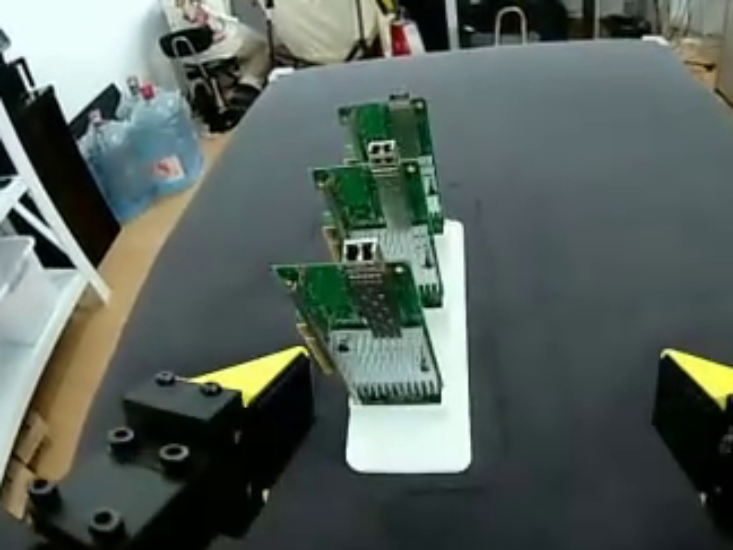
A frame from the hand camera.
nearest to cam (pixel 541,270|pixel 177,82): pixel 541,270
distance from pixel 541,270 to pixel 331,308: 0.211 metres
3D distance between pixel 433,57 and pixel 428,295: 0.543 metres
larger camera distance pixel 428,295 or pixel 433,57: pixel 433,57
